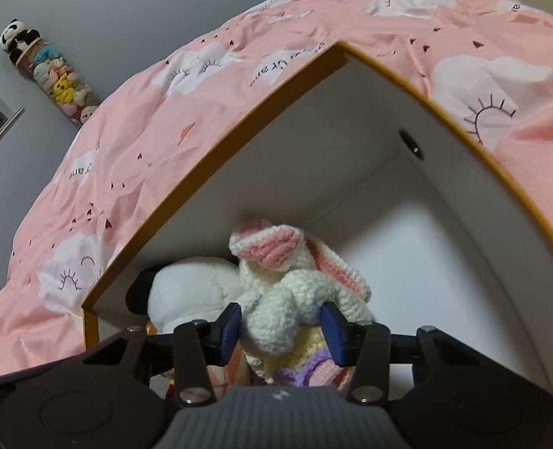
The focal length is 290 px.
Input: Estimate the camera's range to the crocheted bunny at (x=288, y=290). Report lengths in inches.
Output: About 4.9 inches
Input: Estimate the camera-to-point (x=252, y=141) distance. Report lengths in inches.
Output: About 6.3 inches
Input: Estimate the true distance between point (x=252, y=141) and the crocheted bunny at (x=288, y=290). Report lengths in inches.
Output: About 3.3 inches
